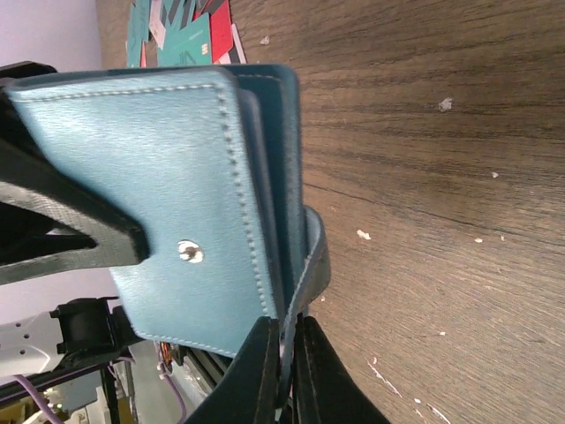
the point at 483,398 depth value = 15 centimetres
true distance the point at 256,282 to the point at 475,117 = 11 centimetres
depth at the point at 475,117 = 13 centimetres
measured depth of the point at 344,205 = 20 centimetres
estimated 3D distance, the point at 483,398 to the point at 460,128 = 12 centimetres
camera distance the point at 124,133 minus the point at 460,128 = -6 centimetres
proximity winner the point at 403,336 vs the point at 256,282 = the point at 256,282
